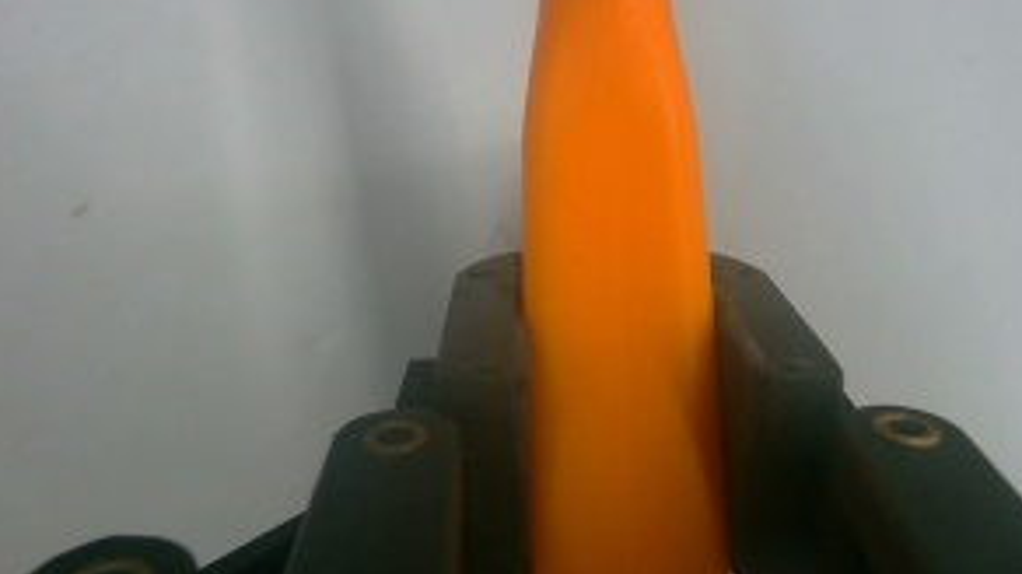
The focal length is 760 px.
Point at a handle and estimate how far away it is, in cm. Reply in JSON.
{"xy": [614, 173], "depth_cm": 8.3}
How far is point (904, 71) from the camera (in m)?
0.197
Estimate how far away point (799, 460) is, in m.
0.078
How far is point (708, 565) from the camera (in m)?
0.082
